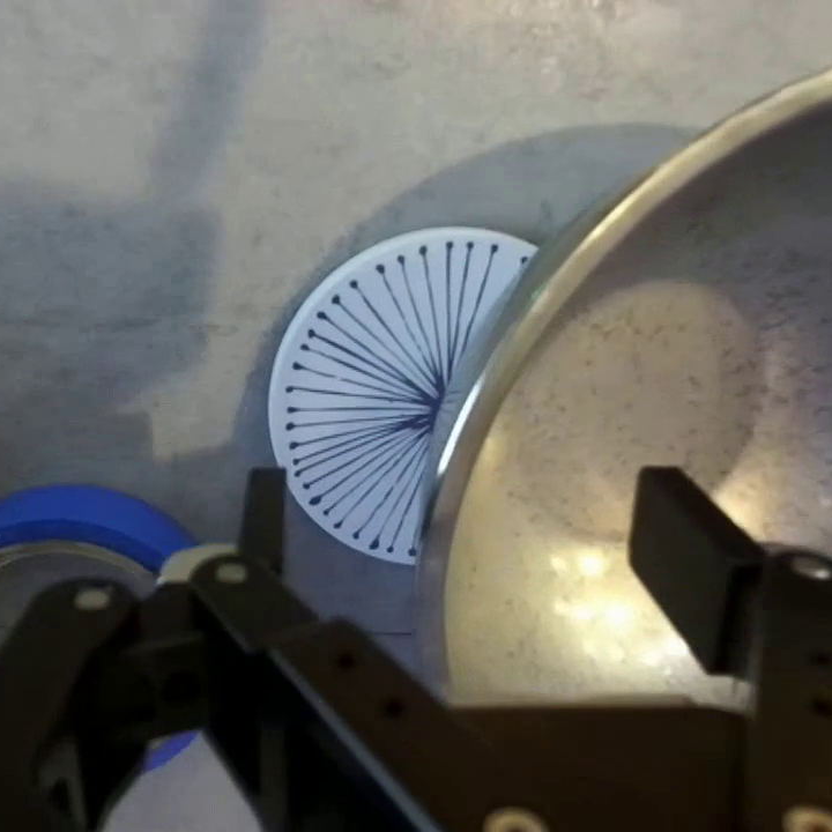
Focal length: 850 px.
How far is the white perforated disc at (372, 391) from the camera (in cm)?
24.8
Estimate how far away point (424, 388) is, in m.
0.247
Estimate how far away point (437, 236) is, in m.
0.232
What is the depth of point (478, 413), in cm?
14.7
